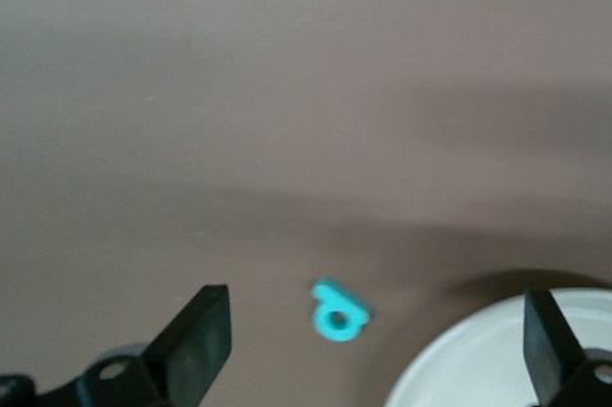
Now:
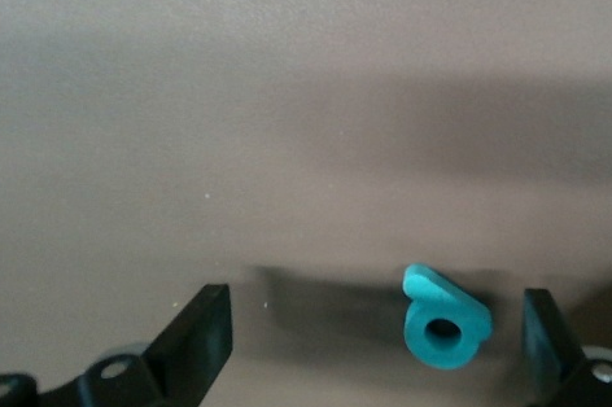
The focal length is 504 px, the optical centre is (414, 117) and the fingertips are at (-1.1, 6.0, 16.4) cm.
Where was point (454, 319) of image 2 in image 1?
[346, 312]
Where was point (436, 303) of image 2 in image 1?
[335, 302]
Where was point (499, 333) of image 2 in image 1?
[375, 320]
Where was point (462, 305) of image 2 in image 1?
[353, 303]
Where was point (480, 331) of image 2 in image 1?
[362, 319]
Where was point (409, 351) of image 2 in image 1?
[315, 329]
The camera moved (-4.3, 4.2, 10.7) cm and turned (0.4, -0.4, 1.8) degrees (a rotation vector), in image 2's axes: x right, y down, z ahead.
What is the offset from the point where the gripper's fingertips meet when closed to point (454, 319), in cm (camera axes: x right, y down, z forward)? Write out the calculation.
Match in image 1: (346, 312)
Lens distortion: small
With the camera's turn undone = (346, 312) rotated by (-0.4, 0.4, -1.8) degrees = (356, 318)
Parallax in x = 356 - 454 = -98 px
Pixels from centre = 356 - 414 = -58 px
Depth = (focal length · move right - pixels from centre · move ahead) / parallax = (504 · (-4.3) - (-58) · 10.7) / (-98) = (-2167.2 - (-620.6)) / (-98) = -1546.6 / (-98) = 15.8 cm
Right of the camera = (x - centre x) · depth / focal length = (454 - 414) · 15.8 / 504 = 1.3 cm
Down from the camera = (y - centre y) · depth / focal length = (319 - 117) · 15.8 / 504 = 6.3 cm
From the fingertips = (right, down, depth) - fingertips = (1.3, 6.3, 15.8) - (-1.1, 6.0, 16.4) = (2.4, 0.3, -0.6) cm
Between the fingers? maybe
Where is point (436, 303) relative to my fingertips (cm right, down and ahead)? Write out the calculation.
Match in image 1: (335, 302)
Lens distortion: small
With the camera's turn undone = (335, 302) rotated by (-0.4, 0.4, -1.8) degrees = (344, 308)
Parallax in x = 344 - 436 = -92 px
Pixels from centre = 344 - 414 = -70 px
Depth = (focal length · move right - pixels from centre · move ahead) / parallax = (504 · (-4.3) - (-70) · 10.7) / (-92) = (-2167.2 - (-749)) / (-92) = -1418.2 / (-92) = 15.4 cm
Right of the camera = (x - centre x) · depth / focal length = (436 - 414) · 15.4 / 504 = 0.7 cm
Down from the camera = (y - centre y) · depth / focal length = (303 - 117) · 15.4 / 504 = 5.7 cm
From the fingertips = (right, down, depth) - fingertips = (0.7, 5.7, 15.4) - (-1.1, 6.0, 16.4) = (1.8, -0.3, -1.0) cm
Between the fingers? yes
